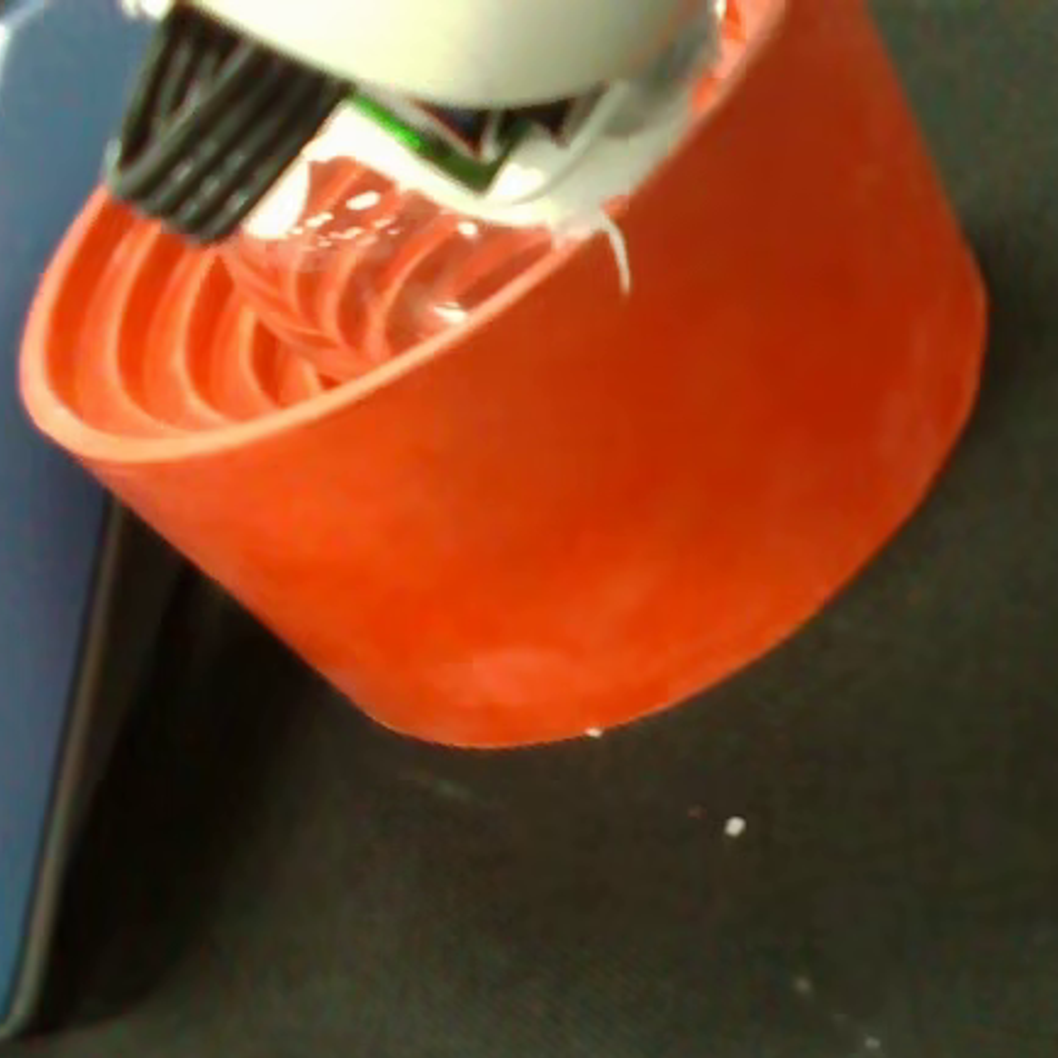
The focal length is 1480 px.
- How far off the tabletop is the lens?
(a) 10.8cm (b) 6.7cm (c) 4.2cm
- (a) 10.8cm
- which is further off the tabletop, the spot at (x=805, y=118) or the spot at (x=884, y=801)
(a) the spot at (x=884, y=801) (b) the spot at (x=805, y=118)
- (b) the spot at (x=805, y=118)
